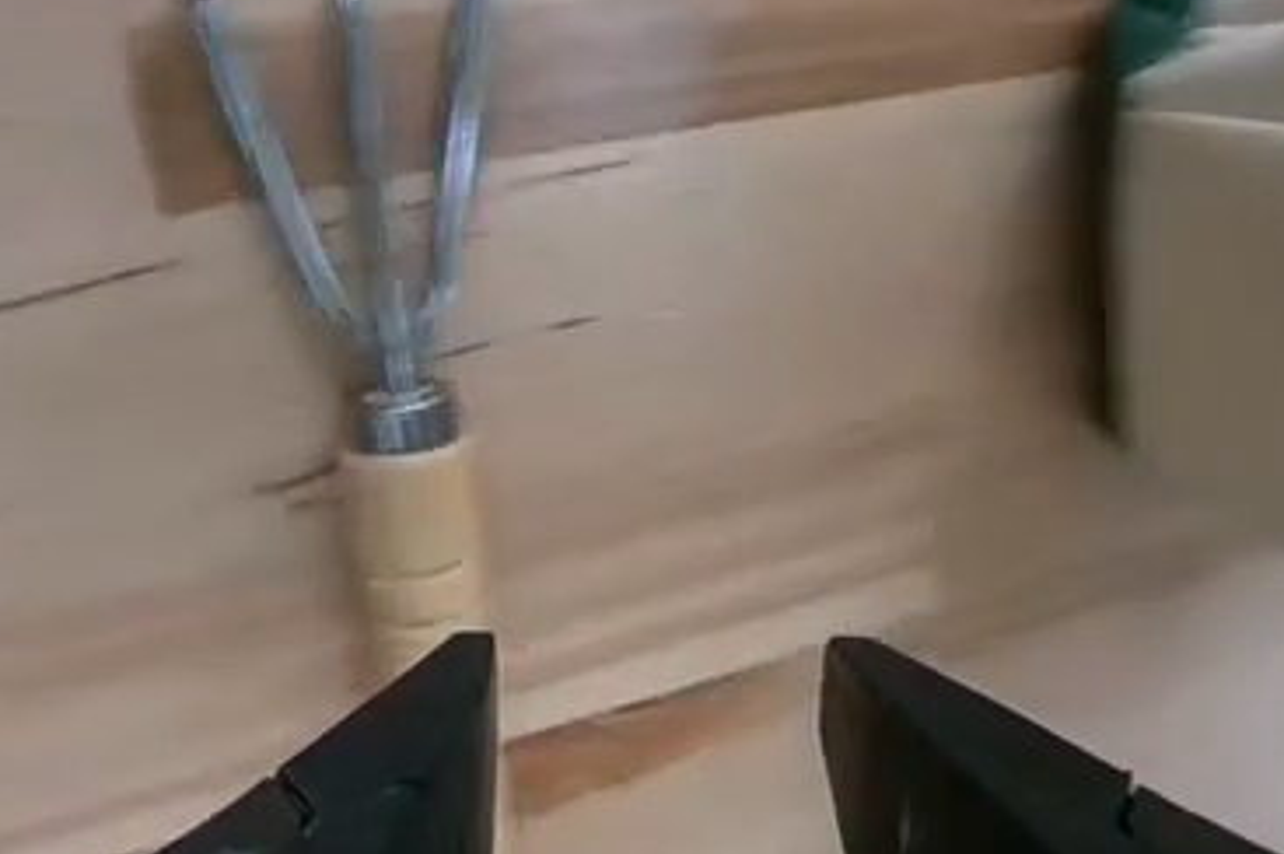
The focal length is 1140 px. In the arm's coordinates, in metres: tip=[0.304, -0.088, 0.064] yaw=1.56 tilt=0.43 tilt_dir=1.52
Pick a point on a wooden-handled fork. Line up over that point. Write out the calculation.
Wooden-handled fork: at (379, 316)
Where the gripper would land: (448, 495)
Gap right in the picture ≈ -0.005 m
Gap up in the picture ≈ 0.025 m
Picture right, in the arm's axes = (cos(yaw), sin(yaw)) = (cos(1.56), sin(1.56)) = (0.011, 1.000)
Picture up, in the arm's axes = (-sin(yaw), cos(yaw)) = (-1.000, 0.011)
Move = gap right × picture right + gap up × picture up = -0.005 × (0.011, 1.000) + 0.025 × (-1.000, 0.011) = (-0.025, -0.005) m
Goal = tip + move = (0.304, -0.088) + (-0.025, -0.005) = (0.279, -0.093) m
Length of the move = √((-0.025)² + (-0.005)²) = 0.025 m
Already lined up (within 0.02 m)? 0.025 ≥ 0.02, so no
